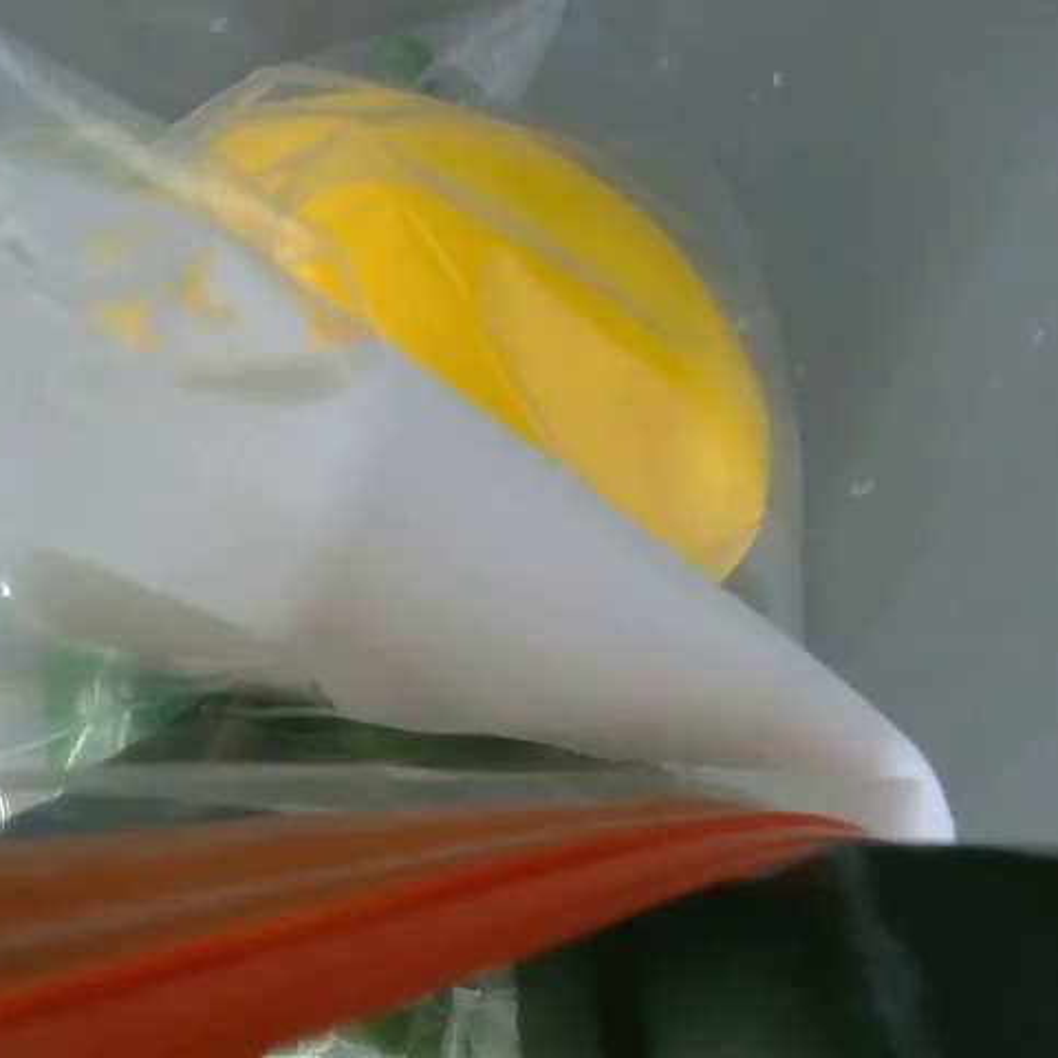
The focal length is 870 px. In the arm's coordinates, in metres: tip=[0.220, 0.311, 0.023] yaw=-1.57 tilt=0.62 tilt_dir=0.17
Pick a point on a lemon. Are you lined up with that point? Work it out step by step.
Lemon: pixel (554, 331)
Where the gripper would land if it went straight down: (410, 620)
Offset right in the image ≈ 0.023 m
Offset up in the image ≈ 0.055 m
Image right, in the arm's axes = (cos(yaw), sin(yaw)) = (cos(-1.57), sin(-1.57)) = (0.001, -1.000)
Image up, in the arm's axes = (-sin(yaw), cos(yaw)) = (1.000, 0.001)
Move = offset right × image right + offset up × image up = 0.023 × (0.001, -1.000) + 0.055 × (1.000, 0.001) = (0.055, -0.023) m
Goal = tip + move = (0.220, 0.311) + (0.055, -0.023) = (0.275, 0.288) m
Length of the move = √(0.055² + (-0.023)²) = 0.060 m
Lined up (within 0.02 m)? 0.060 ≥ 0.02, so no
